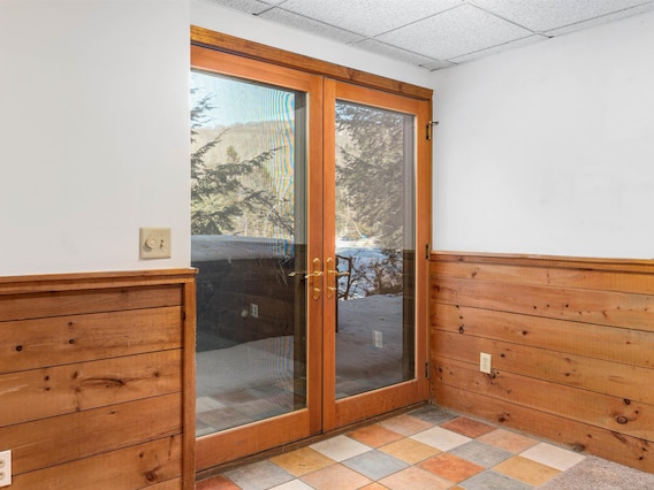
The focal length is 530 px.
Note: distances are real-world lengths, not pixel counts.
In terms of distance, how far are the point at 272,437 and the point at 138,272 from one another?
1.30 meters

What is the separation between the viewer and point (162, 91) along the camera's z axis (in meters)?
2.22

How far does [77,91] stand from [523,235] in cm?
256

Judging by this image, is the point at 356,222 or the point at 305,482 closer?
the point at 305,482

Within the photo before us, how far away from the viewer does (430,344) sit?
3751mm

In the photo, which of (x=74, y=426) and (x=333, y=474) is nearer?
(x=74, y=426)

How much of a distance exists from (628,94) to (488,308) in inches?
57.1

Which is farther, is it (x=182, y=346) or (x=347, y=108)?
(x=347, y=108)

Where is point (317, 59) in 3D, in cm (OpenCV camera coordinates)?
(-6, -106, 304)

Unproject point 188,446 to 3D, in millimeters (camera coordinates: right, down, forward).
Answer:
(-607, 883, 2307)

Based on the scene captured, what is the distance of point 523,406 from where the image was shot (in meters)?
3.27

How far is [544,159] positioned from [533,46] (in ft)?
2.24

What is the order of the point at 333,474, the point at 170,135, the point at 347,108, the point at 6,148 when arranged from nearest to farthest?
the point at 6,148 → the point at 170,135 → the point at 333,474 → the point at 347,108

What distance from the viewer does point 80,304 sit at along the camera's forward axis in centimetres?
202

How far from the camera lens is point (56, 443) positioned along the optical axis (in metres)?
1.97

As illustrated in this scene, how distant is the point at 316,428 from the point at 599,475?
4.93 ft

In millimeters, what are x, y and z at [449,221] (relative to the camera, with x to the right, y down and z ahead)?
(840, -162, 3652)

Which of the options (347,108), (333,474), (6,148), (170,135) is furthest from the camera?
(347,108)

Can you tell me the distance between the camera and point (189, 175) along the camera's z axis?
91.1 inches

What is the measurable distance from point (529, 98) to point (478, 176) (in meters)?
0.56

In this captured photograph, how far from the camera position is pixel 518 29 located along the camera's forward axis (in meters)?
2.95

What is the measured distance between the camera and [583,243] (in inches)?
119

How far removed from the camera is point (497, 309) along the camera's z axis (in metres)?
3.38
